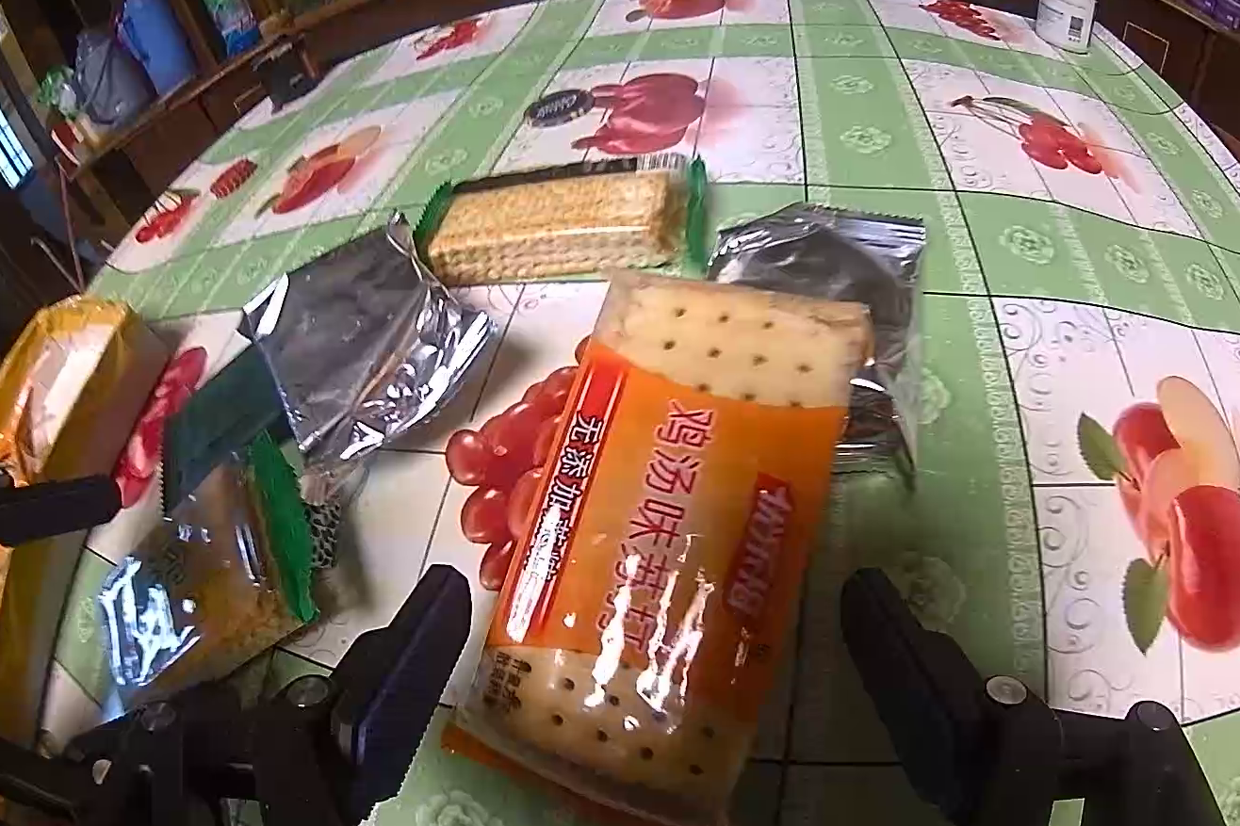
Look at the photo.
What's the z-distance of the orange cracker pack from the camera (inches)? 3.7 in.
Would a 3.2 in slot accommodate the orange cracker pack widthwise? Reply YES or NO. YES.
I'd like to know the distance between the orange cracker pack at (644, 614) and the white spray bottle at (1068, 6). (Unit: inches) 18.2 in.
